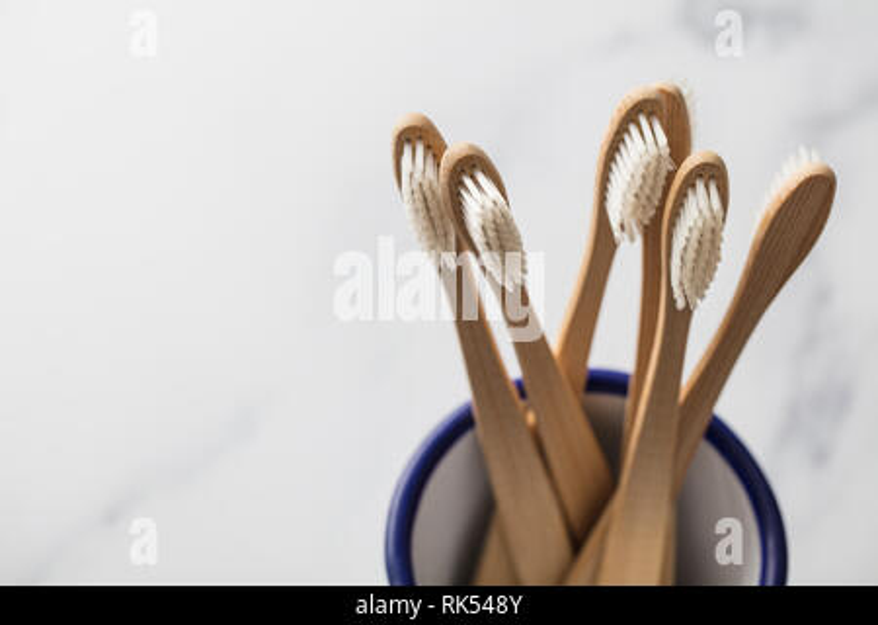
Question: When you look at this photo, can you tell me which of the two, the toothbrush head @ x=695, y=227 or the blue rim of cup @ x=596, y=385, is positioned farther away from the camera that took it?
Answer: blue rim of cup

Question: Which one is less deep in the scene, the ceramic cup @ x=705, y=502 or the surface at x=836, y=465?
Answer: ceramic cup @ x=705, y=502

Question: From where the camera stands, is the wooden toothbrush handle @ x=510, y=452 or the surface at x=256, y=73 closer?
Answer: wooden toothbrush handle @ x=510, y=452

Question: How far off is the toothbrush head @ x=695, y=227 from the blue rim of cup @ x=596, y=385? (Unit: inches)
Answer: 2.6

